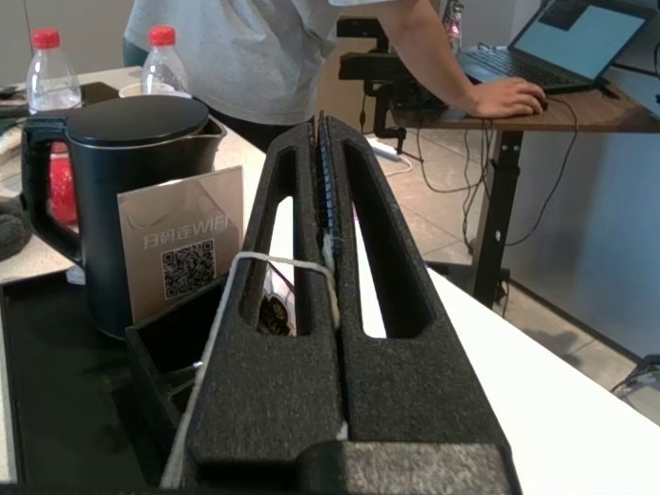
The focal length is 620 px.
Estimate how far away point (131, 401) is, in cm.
48.0
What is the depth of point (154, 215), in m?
0.468
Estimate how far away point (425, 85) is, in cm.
111.9
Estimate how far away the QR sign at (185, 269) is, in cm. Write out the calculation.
Physical size ≈ 4.5 cm
Opposite edges: (163, 276), (215, 262)
Size in pixels = √((215 - 163)² + (276 - 262)²) = 54 px
Distance = focal length · physical size / size in pixels = 620 · 4.5 / 54 = 51.7 cm
